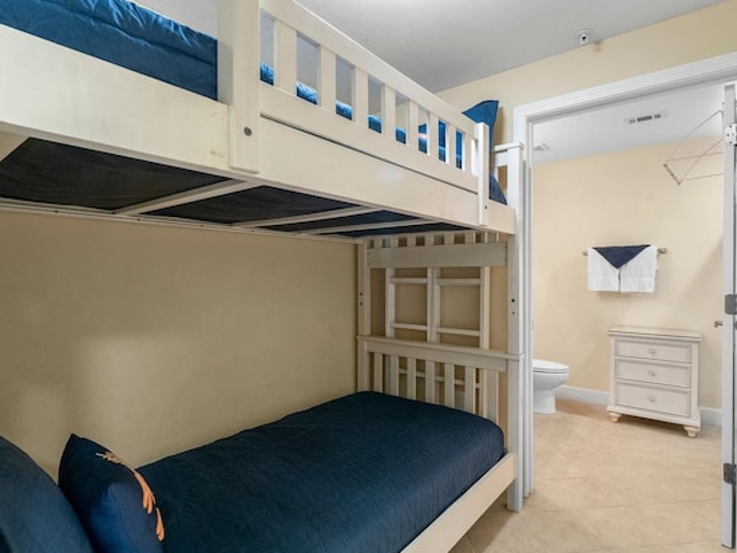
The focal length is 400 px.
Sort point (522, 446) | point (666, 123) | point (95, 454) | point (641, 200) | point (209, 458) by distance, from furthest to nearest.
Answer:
point (641, 200) > point (666, 123) > point (522, 446) > point (209, 458) > point (95, 454)

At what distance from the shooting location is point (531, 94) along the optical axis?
2151 millimetres

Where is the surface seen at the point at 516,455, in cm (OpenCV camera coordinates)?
(78, 93, 203)

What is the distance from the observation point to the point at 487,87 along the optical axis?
232 centimetres

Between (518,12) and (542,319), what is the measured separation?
118 inches

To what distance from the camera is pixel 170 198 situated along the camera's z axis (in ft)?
4.22

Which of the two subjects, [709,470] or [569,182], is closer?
[709,470]

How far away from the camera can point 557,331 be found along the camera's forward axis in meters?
3.89

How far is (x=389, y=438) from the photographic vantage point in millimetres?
1689

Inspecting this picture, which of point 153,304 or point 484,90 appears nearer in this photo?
point 153,304

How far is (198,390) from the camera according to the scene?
1.88 m

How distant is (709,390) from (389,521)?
3.28m

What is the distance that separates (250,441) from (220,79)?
1.44m

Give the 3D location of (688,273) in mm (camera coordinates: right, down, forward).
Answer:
(2650, -22, 3161)

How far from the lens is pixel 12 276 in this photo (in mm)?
1426

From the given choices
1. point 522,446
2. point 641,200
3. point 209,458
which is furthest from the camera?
point 641,200

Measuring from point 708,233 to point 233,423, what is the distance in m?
3.72

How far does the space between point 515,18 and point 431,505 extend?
2072 millimetres

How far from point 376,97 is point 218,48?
1.96m

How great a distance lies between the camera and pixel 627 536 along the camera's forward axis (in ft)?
5.79

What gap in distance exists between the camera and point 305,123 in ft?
3.15

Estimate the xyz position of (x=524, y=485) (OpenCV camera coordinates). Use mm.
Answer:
(854, 1134, 2124)

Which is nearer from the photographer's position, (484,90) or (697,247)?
(484,90)
